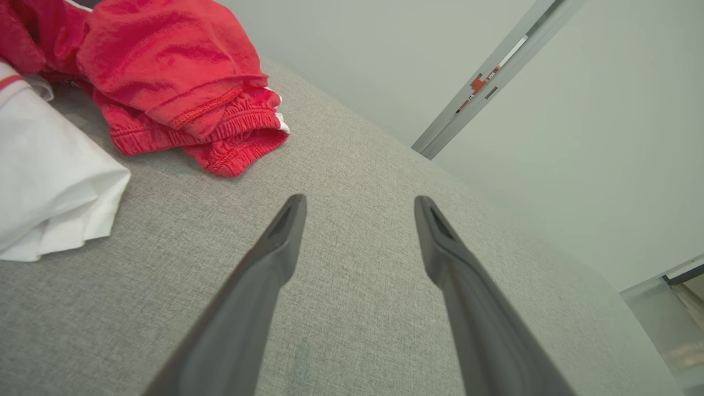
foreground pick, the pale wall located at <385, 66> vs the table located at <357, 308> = table
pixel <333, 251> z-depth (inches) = 8.6
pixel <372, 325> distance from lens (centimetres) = 19.6
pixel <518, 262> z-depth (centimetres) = 36.8
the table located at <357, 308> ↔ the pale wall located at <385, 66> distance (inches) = 24.1
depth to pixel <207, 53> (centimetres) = 19.0
